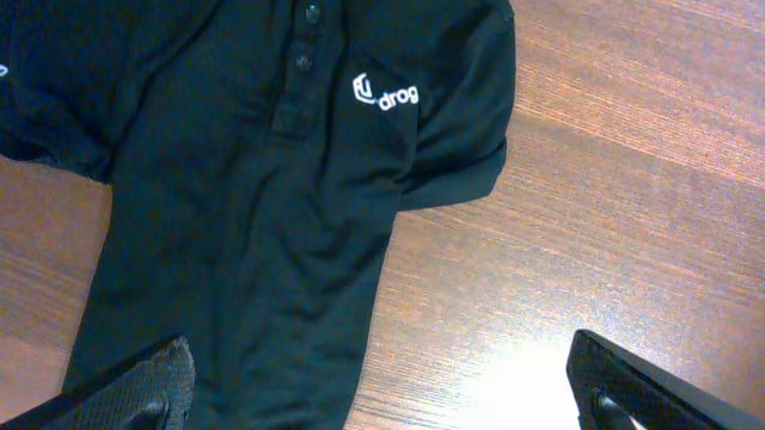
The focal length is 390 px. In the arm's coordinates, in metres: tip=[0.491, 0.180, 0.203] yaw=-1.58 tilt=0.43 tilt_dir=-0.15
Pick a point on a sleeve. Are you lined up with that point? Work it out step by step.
Sleeve: at (466, 106)
Where the gripper would land: (364, 251)
Gap right in the picture ≈ 0.073 m
Gap up in the picture ≈ 0.109 m
Picture right, in the arm's axes = (cos(yaw), sin(yaw)) = (cos(-1.58), sin(-1.58)) = (-0.009, -1.000)
Picture up, in the arm's axes = (-sin(yaw), cos(yaw)) = (1.000, -0.009)
Move = gap right × picture right + gap up × picture up = 0.073 × (-0.009, -1.000) + 0.109 × (1.000, -0.009) = (0.108, -0.074) m
New position = tip + move = (0.491, 0.180) + (0.108, -0.074) = (0.599, 0.106) m
Length of the move = √(0.108² + (-0.074)²) = 0.131 m
Lined up (within 0.02 m)? 0.131 ≥ 0.02, so no
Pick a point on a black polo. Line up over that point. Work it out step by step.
Black polo: at (277, 120)
Where the gripper would land: (364, 251)
Gap right in the picture ≈ -0.064 m
Gap up in the picture ≈ 0.095 m
Picture right, in the arm's axes = (cos(yaw), sin(yaw)) = (cos(-1.58), sin(-1.58)) = (-0.009, -1.000)
Picture up, in the arm's axes = (-sin(yaw), cos(yaw)) = (1.000, -0.009)
Move = gap right × picture right + gap up × picture up = -0.064 × (-0.009, -1.000) + 0.095 × (1.000, -0.009) = (0.096, 0.063) m
New position = tip + move = (0.491, 0.180) + (0.096, 0.063) = (0.587, 0.243) m
Length of the move = √(0.096² + 0.063²) = 0.115 m
Lined up already (within 0.02 m)? 0.115 ≥ 0.02, so no
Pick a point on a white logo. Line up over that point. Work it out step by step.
White logo: at (404, 96)
Where the gripper would land: (364, 251)
Gap right in the picture ≈ 0.027 m
Gap up in the picture ≈ 0.114 m
Picture right, in the arm's axes = (cos(yaw), sin(yaw)) = (cos(-1.58), sin(-1.58)) = (-0.009, -1.000)
Picture up, in the arm's axes = (-sin(yaw), cos(yaw)) = (1.000, -0.009)
Move = gap right × picture right + gap up × picture up = 0.027 × (-0.009, -1.000) + 0.114 × (1.000, -0.009) = (0.114, -0.028) m
New position = tip + move = (0.491, 0.180) + (0.114, -0.028) = (0.605, 0.152) m
Length of the move = √(0.114² + (-0.028)²) = 0.117 m
Lined up already (within 0.02 m)? 0.117 ≥ 0.02, so no
